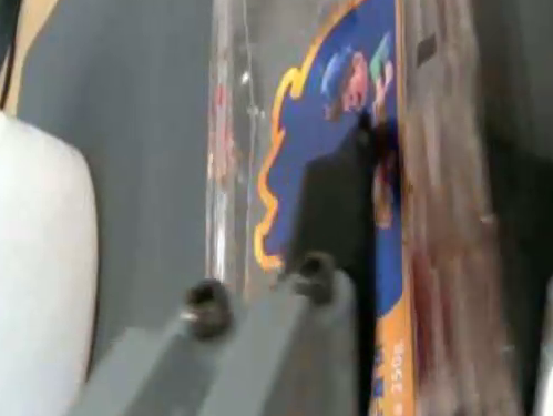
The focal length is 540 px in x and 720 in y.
**What is the true 3D distance from the point at (x=531, y=188) to the blue-and-yellow label at (x=324, y=131)?
Options: 2 centimetres | 3 centimetres | 12 centimetres | 6 centimetres**
6 centimetres

**Is distance camera to the blue-and-yellow label at (x=324, y=131) smaller than 40 centimetres?
Options: Yes | No**
Yes

**Let me know the depth of the point at (x=314, y=72).
Options: 17 centimetres | 11 centimetres**
17 centimetres

**how far away is the point at (x=7, y=95) from the camera in this shot
Options: 67 centimetres | 34 centimetres**
67 centimetres

**Is it the case that the point at (x=120, y=232) lies farther from the camera than the point at (x=531, y=188)?
Options: No | Yes**
Yes

**How far is the point at (x=22, y=366) from the point at (x=187, y=56)?
Options: 15 centimetres | 8 centimetres**
15 centimetres

**The point at (x=187, y=56) — depth?
Options: 46 centimetres | 29 centimetres**
29 centimetres

**From where this photo was taken, how far away is the point at (x=182, y=170)?
Options: 28 centimetres | 14 centimetres**
28 centimetres

